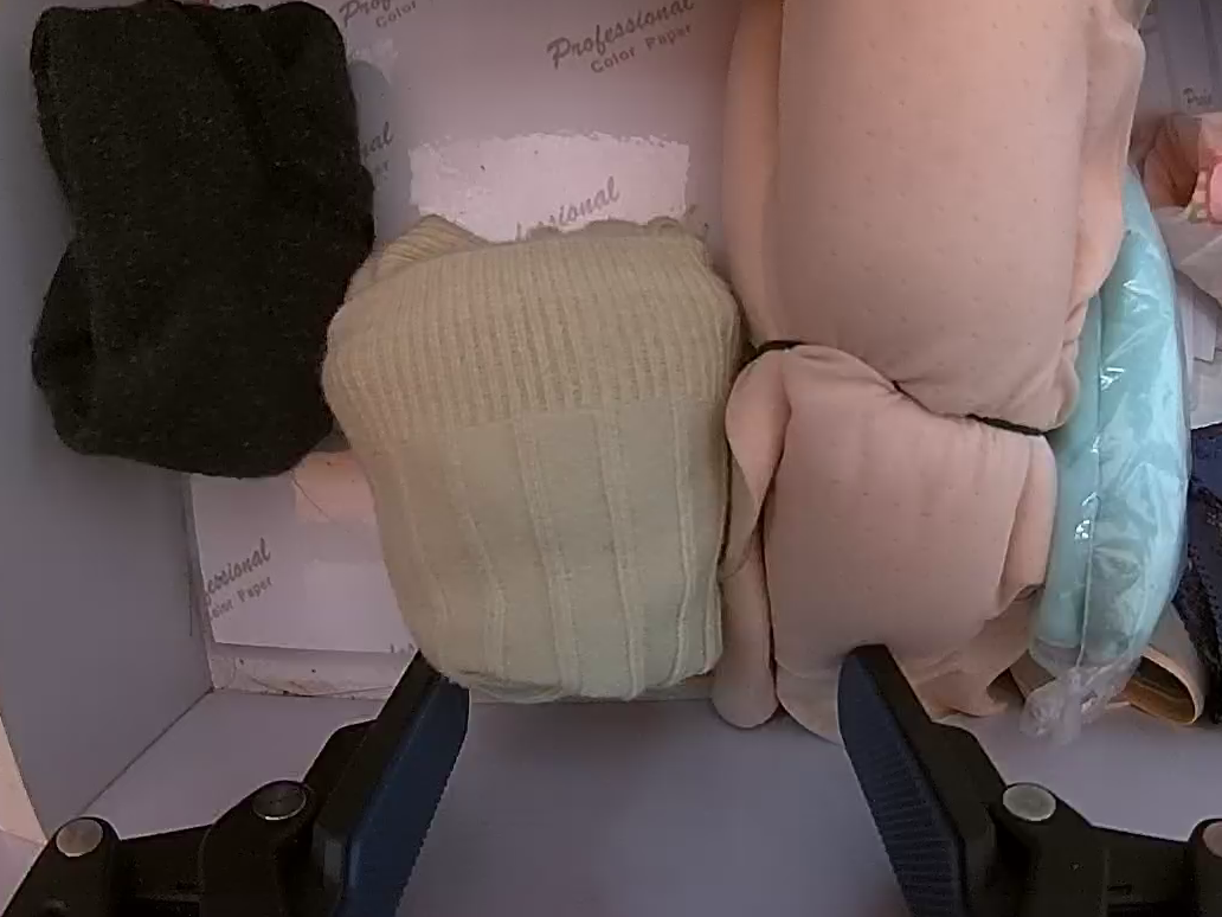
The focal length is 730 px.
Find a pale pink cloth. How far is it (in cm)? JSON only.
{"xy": [939, 53], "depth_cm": 8.0}
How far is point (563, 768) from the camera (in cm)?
13.0
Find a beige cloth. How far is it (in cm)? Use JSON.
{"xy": [525, 401], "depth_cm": 9.8}
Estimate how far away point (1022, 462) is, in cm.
9.8
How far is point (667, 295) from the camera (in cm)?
10.4
